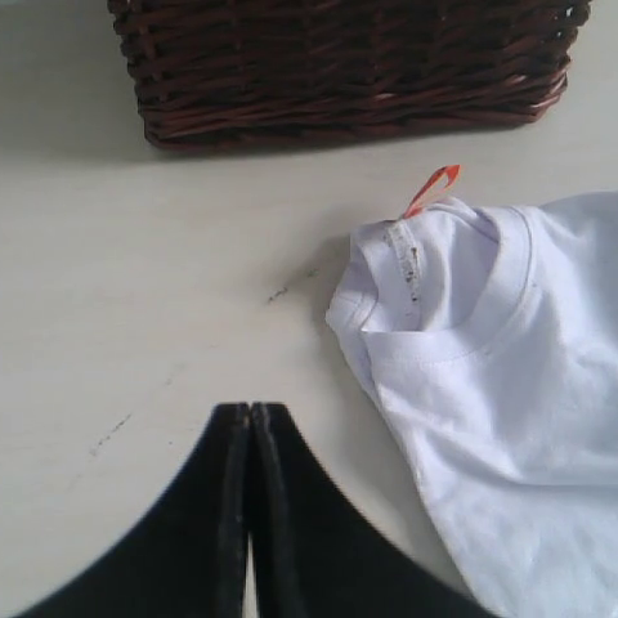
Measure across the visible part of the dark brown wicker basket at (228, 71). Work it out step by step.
Actual span ~ 26.3 cm
Opposite edges: (130, 74), (565, 74)
Apparent span = 565 - 130 = 435 px
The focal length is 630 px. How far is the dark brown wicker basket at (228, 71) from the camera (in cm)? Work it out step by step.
Distance from the camera = focal length * actual span / apparent span = 630 * 26.3 / 435 = 38.1 cm
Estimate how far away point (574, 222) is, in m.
0.35
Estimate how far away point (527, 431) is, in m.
0.29
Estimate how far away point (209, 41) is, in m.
0.36
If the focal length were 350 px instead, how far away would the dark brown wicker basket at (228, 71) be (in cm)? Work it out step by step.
Distance from the camera = focal length * actual span / apparent span = 350 * 26.3 / 435 = 21.2 cm
